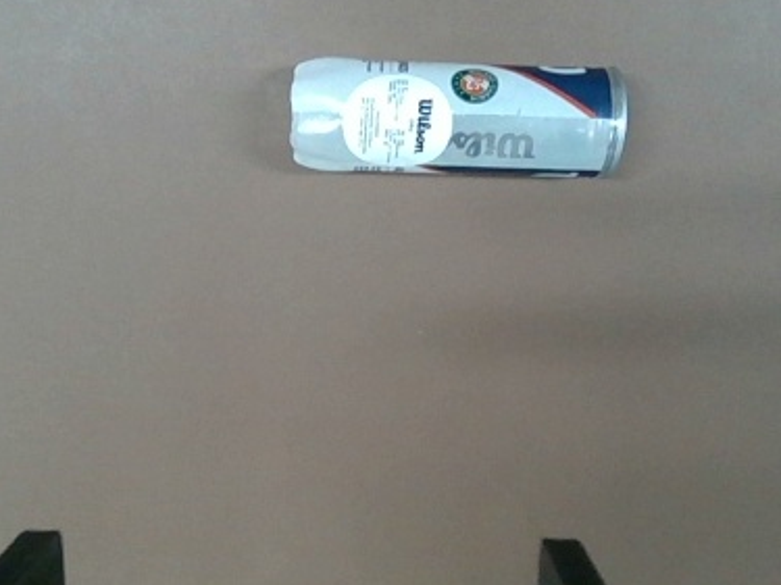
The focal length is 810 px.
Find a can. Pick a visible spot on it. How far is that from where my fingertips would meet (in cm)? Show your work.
Where the fingertips would meet: at (303, 584), depth ≈ 16.4 cm
Can: at (369, 115), depth ≈ 51.5 cm
Ahead = object depth - fingertip depth = 51.5 - 16.4 = 35.1 cm
Right of the fingertips ≈ 2.0 cm
Down from the fingertips ≈ -16.7 cm
Straight-line distance = √(ahead² + right² + down²) = √(35.1² + 2.0² + (-16.7)²) = 38.9 cm
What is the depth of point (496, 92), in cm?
51.5
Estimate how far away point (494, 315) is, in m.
0.619
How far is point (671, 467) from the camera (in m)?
0.646
